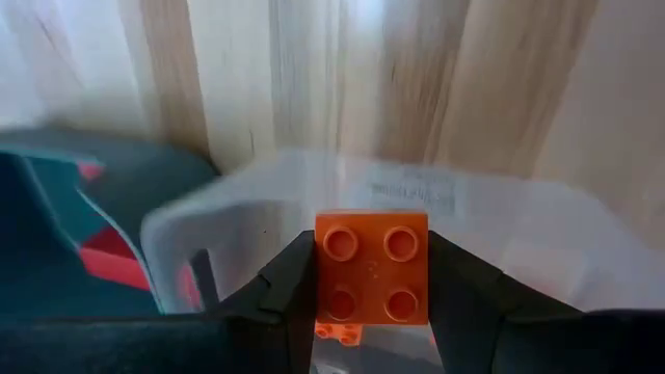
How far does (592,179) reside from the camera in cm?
15.0

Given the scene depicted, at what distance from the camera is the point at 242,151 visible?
0.653 feet

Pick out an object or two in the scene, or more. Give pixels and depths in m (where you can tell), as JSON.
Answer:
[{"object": "orange two-by-two block", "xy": [371, 275], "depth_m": 0.091}, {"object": "clear bin", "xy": [520, 224]}]

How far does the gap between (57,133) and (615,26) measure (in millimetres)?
298

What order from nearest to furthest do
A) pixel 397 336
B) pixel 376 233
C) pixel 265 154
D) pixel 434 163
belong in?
pixel 376 233 < pixel 434 163 < pixel 265 154 < pixel 397 336

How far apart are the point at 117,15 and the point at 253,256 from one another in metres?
0.153

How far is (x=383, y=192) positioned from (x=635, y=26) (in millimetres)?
120

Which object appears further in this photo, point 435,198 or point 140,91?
point 140,91

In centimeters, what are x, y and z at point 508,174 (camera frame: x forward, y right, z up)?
(15.9, 8.2, 0.8)

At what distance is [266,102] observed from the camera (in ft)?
0.585

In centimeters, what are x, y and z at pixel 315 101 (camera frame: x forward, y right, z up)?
(17.0, -1.0, 4.5)

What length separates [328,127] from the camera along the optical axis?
0.175m

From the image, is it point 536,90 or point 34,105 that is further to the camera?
point 34,105

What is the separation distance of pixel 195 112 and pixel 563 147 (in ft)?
0.622

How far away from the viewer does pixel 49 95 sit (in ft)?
0.729

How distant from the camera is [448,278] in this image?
7.9cm

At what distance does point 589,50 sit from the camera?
0.416 feet

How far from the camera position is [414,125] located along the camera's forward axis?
0.530 feet
